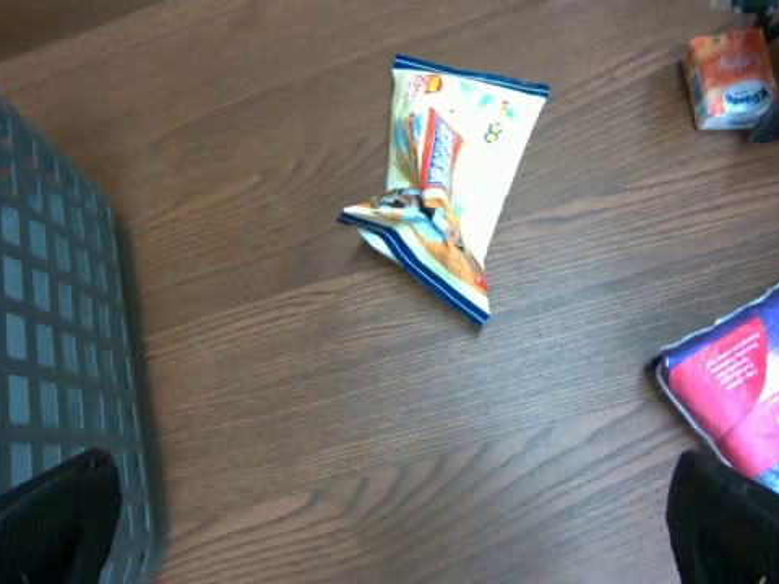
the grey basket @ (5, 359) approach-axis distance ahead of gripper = 6 inches.
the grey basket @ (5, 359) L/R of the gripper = Left.
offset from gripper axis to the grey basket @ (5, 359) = Left 8 inches and down 3 inches.
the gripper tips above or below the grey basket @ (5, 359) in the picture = Below.
